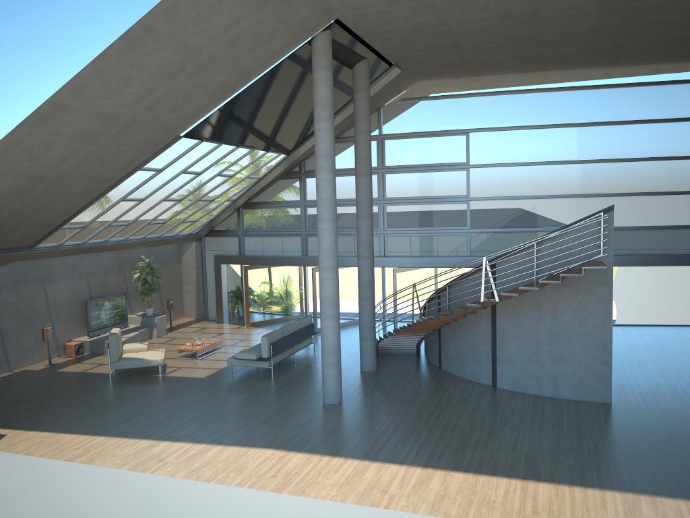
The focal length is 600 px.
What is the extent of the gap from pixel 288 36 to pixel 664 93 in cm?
1047

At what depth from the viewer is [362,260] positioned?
44.0ft

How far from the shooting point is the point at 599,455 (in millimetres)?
8766

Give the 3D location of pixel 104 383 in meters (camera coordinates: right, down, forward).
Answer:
(-5.31, 2.75, 13.22)

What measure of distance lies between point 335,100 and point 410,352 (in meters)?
6.55

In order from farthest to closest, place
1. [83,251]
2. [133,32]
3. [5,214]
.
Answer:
[83,251] → [5,214] → [133,32]

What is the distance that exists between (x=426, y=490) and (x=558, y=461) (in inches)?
85.1

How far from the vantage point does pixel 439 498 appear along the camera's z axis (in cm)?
761

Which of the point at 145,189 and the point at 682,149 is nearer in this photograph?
the point at 145,189

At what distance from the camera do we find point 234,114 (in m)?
12.2

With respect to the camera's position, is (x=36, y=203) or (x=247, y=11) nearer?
(x=247, y=11)

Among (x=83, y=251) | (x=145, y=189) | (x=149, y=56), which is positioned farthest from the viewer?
(x=83, y=251)

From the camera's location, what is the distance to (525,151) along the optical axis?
16.1 metres

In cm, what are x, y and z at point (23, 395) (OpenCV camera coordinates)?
(-671, 285, 1249)

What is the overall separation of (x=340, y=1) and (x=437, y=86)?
312 inches

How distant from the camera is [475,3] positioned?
10155mm

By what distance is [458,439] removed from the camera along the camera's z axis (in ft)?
31.2

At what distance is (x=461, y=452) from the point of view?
902 centimetres

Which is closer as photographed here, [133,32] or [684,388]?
[133,32]

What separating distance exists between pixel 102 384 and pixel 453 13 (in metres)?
10.5

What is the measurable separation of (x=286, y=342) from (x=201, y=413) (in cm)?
341

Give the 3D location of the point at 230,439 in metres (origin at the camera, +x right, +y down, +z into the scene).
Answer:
(-1.88, 2.95, 9.78)

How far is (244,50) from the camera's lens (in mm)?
10138
